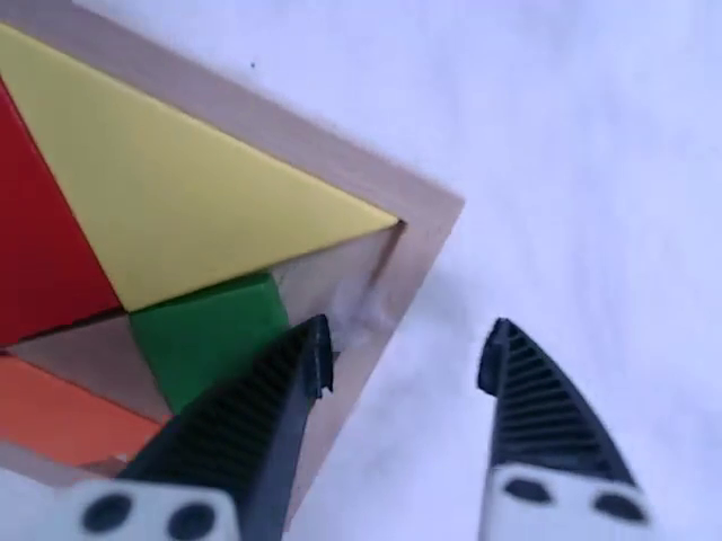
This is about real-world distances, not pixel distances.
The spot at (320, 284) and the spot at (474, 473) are 0.07 meters apart.
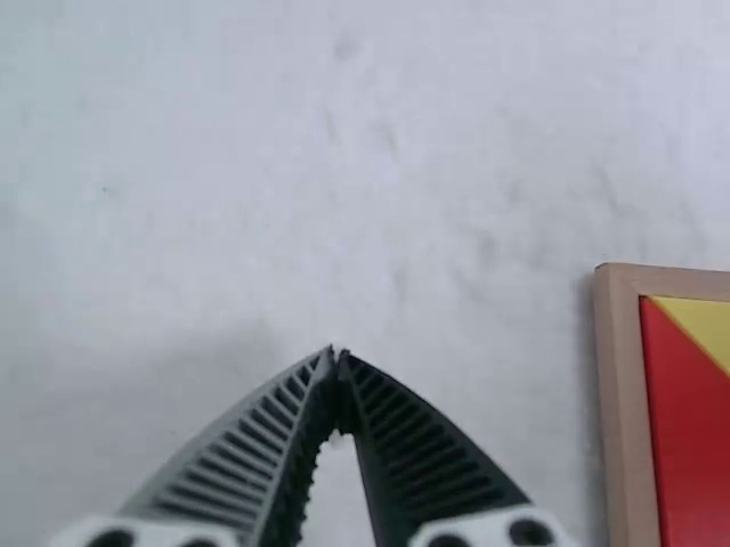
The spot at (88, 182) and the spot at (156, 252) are 0.03 meters apart.
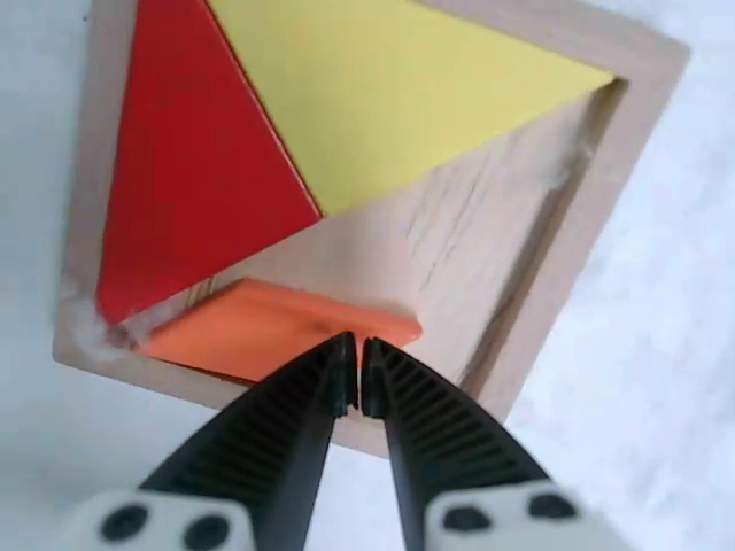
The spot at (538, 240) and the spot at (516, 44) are 0.05 meters apart.
